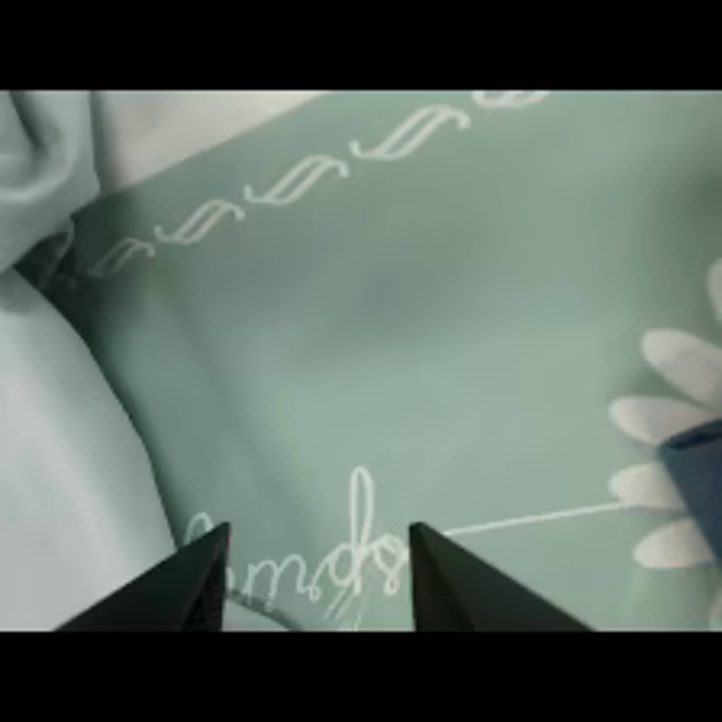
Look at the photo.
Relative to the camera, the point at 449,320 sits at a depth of 222 mm.
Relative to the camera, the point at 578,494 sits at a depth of 219 mm.
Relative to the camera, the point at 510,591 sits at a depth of 149 mm.
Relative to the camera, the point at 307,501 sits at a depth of 259 mm.
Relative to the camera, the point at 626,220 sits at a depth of 196 mm.
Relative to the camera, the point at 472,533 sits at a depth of 238 mm.
